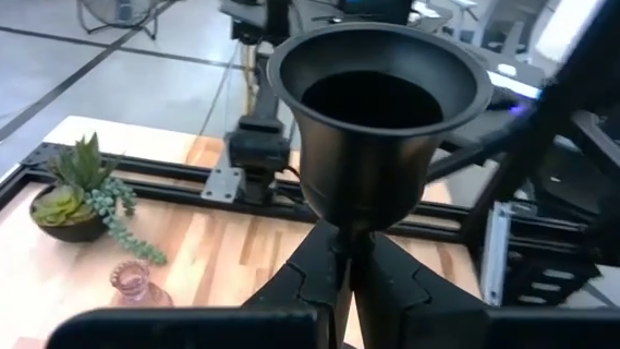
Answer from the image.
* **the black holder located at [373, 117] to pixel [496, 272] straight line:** 0.5 metres
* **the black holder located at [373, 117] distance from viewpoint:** 0.1 metres
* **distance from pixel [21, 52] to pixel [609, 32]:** 3.0 metres
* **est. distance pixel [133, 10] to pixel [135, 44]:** 0.3 metres
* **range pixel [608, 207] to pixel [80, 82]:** 2.5 metres
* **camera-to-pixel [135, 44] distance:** 2.6 metres
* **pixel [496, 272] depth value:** 0.5 metres
